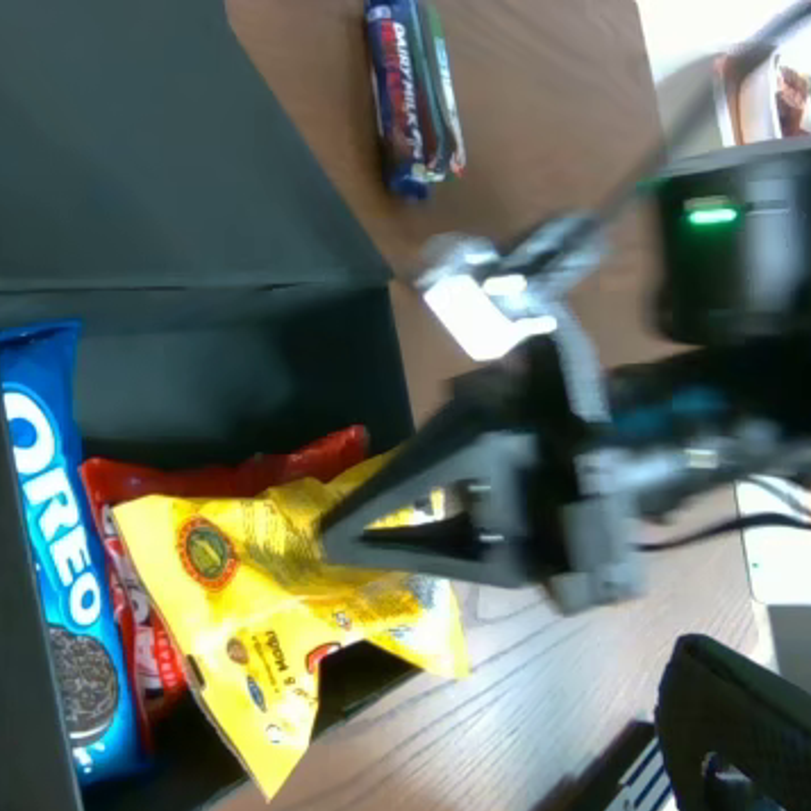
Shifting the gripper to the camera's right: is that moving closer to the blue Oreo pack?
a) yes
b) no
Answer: b) no
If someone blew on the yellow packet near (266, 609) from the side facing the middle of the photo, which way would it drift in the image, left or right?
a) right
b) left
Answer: b) left
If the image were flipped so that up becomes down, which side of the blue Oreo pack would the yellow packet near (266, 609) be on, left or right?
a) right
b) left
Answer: a) right
